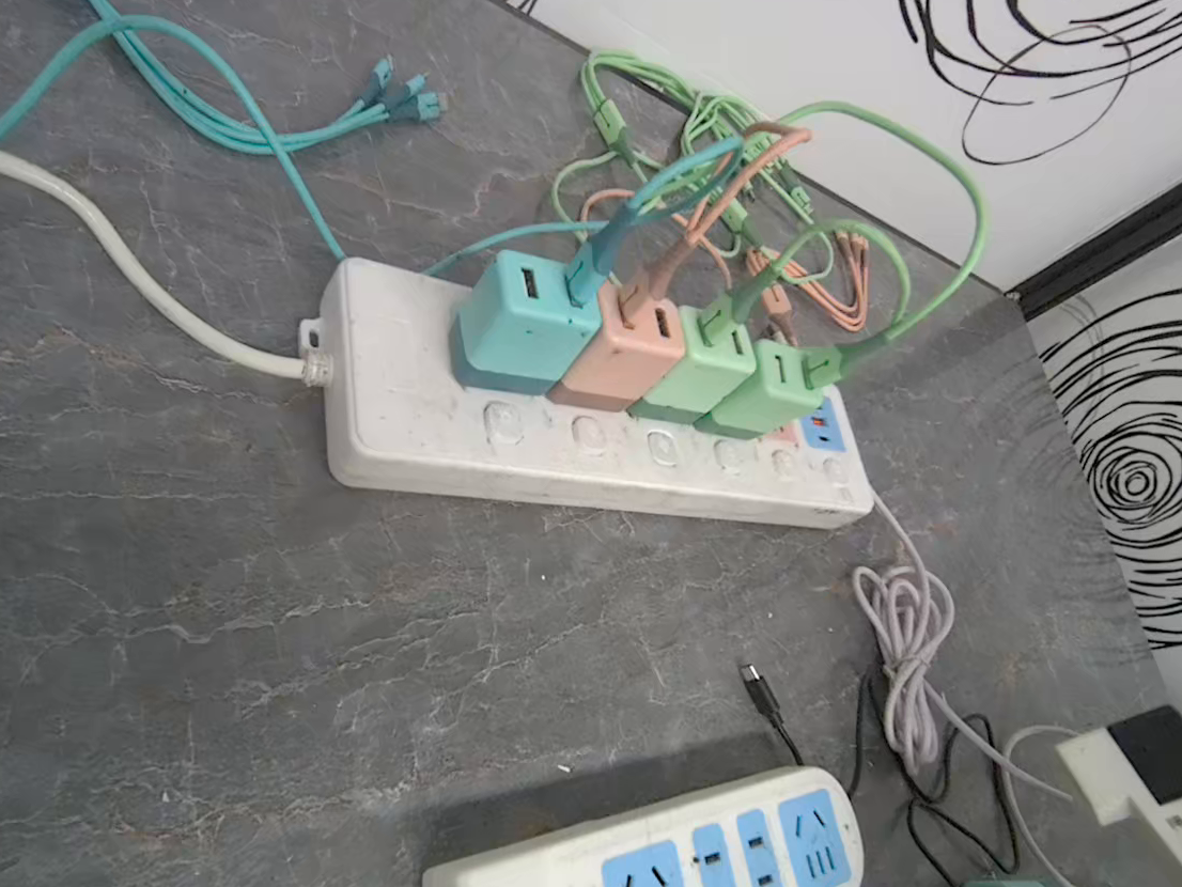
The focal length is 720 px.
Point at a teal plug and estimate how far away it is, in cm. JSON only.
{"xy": [524, 326], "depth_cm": 24.6}
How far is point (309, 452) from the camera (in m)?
0.27
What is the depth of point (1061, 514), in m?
0.61
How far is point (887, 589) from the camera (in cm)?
41.3
